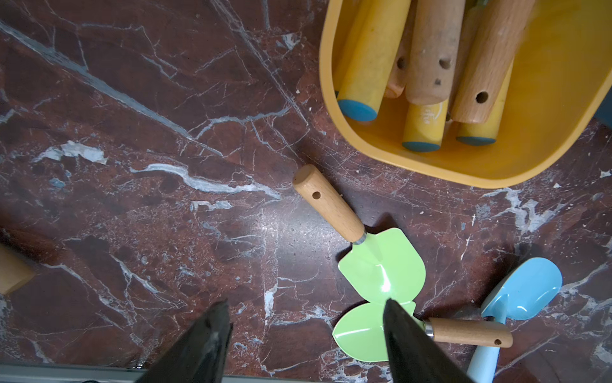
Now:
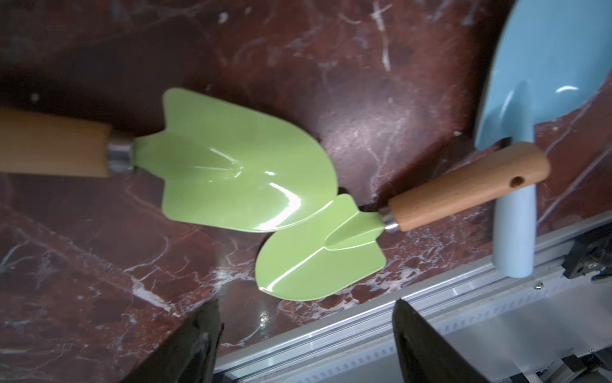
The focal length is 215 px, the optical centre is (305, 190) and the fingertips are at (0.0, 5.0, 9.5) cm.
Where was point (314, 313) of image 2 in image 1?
[335, 374]
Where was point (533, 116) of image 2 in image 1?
[506, 313]
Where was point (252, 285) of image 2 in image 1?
[324, 328]
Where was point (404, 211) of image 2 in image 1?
[439, 328]
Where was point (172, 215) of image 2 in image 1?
[339, 267]
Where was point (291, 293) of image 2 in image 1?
[345, 346]
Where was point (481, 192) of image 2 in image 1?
[480, 339]
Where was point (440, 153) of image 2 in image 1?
[461, 306]
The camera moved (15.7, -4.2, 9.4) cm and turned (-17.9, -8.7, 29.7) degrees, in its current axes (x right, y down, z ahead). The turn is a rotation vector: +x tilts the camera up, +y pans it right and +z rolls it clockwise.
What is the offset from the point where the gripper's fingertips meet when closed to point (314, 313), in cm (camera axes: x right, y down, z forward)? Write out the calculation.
Match in image 1: (335, 374)
Lens distortion: small
Corrected for the turn = (335, 374) rotated by (17.9, 8.7, -29.7) degrees = (423, 249)
Parallax in x = 423 - 314 = 109 px
Pixels from centre = 423 - 305 = 118 px
Depth = (focal length * move right - pixels from centre * move ahead) / parallax = (215 * 15.7 - 118 * 9.4) / 109 = (3375.5 - 1109.2) / 109 = 2266.3 / 109 = 20.8 cm
Right of the camera ≈ 0.9 cm
Down from the camera ≈ 11.2 cm
From the fingertips = (right, down, depth) - fingertips = (0.9, 11.2, 20.8) - (0.0, 5.0, 9.5) = (0.9, 6.2, 11.3) cm
Between the fingers? no
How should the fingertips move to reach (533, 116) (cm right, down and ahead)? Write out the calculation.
Match in image 1: (506, 313)
Lens distortion: small
Corrected for the turn = (506, 313) rotated by (17.9, 8.7, -29.7) degrees = (587, 119)
Parallax in x = 587 - 533 = 54 px
Pixels from centre = 587 - 305 = 282 px
Depth = (focal length * move right - pixels from centre * move ahead) / parallax = (215 * 15.7 - 282 * 9.4) / 54 = (3375.5 - 2650.8) / 54 = 724.7 / 54 = 13.4 cm
Right of the camera ≈ 14.3 cm
Down from the camera ≈ -4.4 cm
From the fingertips = (right, down, depth) - fingertips = (14.3, -4.4, 13.4) - (0.0, 5.0, 9.5) = (14.3, -9.4, 3.9) cm
Between the fingers? no
